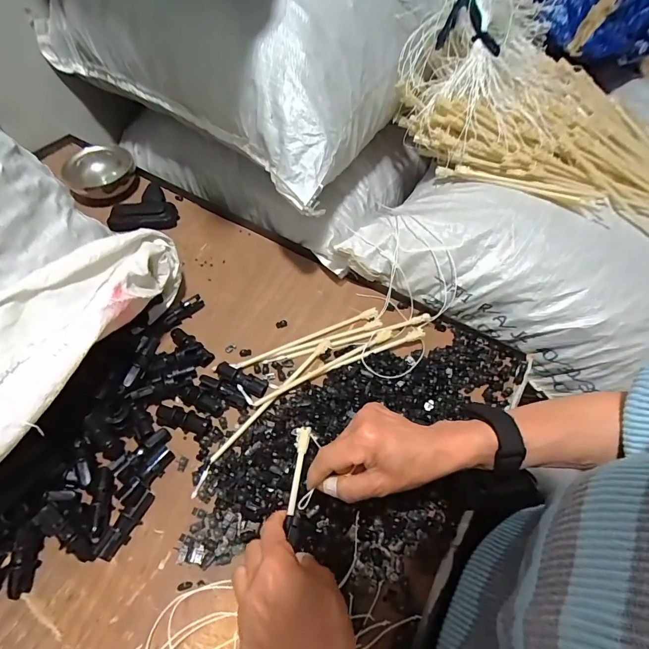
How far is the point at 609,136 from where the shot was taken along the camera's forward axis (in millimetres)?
558

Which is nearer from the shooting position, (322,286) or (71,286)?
(71,286)

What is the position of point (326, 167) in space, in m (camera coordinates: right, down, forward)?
(0.003, -0.186, 0.462)

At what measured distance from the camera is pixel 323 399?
1.544ft

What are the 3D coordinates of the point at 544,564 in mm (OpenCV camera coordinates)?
(137, 149, 243)

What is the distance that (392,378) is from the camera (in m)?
0.479

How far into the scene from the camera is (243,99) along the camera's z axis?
0.457 meters

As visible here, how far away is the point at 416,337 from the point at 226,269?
306 mm

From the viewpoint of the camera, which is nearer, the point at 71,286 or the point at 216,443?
the point at 71,286

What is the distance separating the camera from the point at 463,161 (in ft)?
1.879

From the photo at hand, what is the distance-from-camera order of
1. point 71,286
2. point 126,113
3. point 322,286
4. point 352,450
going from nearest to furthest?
1. point 352,450
2. point 71,286
3. point 322,286
4. point 126,113

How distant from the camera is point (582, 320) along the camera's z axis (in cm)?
51.9

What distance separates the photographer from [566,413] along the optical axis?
345mm

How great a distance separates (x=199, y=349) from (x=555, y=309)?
0.475m

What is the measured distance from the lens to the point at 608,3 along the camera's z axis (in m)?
0.660

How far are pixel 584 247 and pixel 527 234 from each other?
0.267 ft

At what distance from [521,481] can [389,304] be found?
0.292 m

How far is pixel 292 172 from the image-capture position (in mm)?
457

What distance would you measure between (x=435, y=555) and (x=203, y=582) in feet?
0.745

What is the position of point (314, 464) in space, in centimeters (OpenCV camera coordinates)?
(-0.8, 11.8, 32.9)

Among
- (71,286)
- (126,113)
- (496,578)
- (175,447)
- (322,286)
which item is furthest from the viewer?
(126,113)

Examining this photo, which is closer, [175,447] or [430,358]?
[175,447]

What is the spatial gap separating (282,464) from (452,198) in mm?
433
